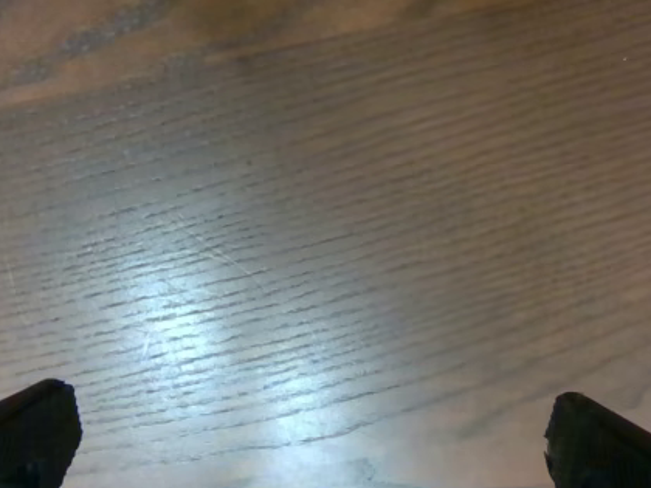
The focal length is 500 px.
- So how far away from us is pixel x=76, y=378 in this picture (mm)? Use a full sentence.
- Along the camera's viewing axis, pixel x=76, y=378 is 206 mm out.
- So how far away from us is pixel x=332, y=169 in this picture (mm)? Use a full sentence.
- Along the camera's viewing axis, pixel x=332, y=169 is 180 mm out.
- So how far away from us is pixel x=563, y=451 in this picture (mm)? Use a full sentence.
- Along the camera's viewing axis, pixel x=563, y=451 is 93 mm out.
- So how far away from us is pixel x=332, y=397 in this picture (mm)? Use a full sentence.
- Along the camera's viewing axis, pixel x=332, y=397 is 218 mm out.
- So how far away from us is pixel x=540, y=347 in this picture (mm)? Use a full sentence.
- Along the camera's viewing axis, pixel x=540, y=347 is 215 mm out.
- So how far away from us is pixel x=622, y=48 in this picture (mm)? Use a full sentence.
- Along the camera's viewing axis, pixel x=622, y=48 is 171 mm out.
